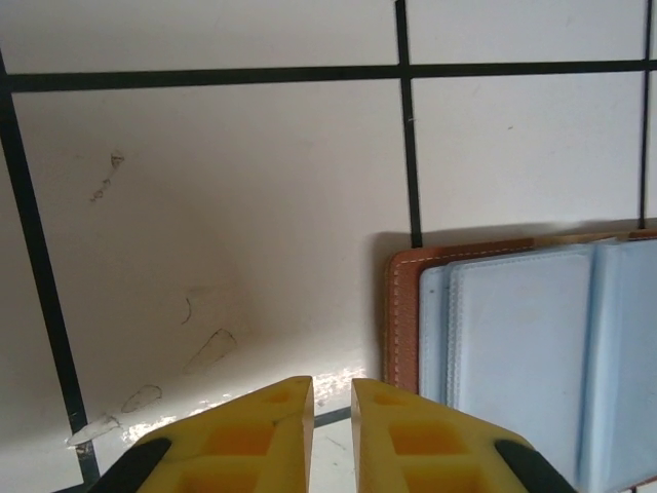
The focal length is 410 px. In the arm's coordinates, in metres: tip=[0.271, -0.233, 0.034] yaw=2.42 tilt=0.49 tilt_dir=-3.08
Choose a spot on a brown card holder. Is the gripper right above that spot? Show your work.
Brown card holder: at (407, 264)
Spot straight below the gripper: (300, 355)
Offset right in the image ≈ 0.031 m
Offset up in the image ≈ 0.026 m
Image right, in the arm's axes = (cos(yaw), sin(yaw)) = (cos(2.42), sin(2.42)) = (-0.751, 0.661)
Image up, in the arm's axes = (-sin(yaw), cos(yaw)) = (-0.661, -0.751)
Move = offset right × image right + offset up × image up = 0.031 × (-0.751, 0.661) + 0.026 × (-0.661, -0.751) = (-0.040, 0.001) m
Target = tip + move = (0.271, -0.233) + (-0.040, 0.001) = (0.231, -0.232) m
Length of the move = √((-0.040)² + 0.001²) = 0.040 m
Lined up (within 0.02 m)? 0.040 ≥ 0.02, so no
